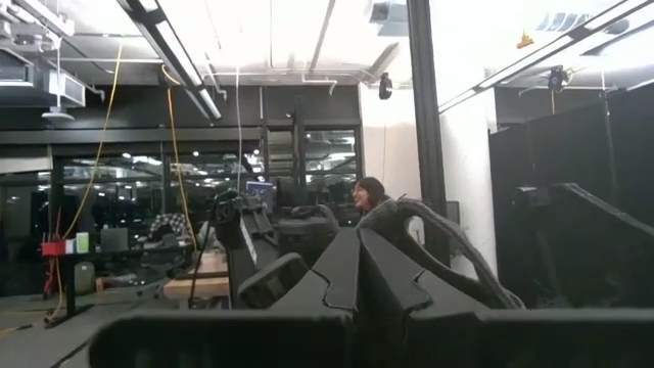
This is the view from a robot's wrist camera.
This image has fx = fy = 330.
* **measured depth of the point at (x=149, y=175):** 4.37 m
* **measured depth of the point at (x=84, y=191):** 4.24 m
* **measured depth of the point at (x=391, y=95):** 4.51 m
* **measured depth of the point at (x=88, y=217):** 4.21 m
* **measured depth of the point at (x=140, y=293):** 4.28 m
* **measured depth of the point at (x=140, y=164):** 4.37 m
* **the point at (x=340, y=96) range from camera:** 4.88 m
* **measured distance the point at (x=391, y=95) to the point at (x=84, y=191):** 4.24 m
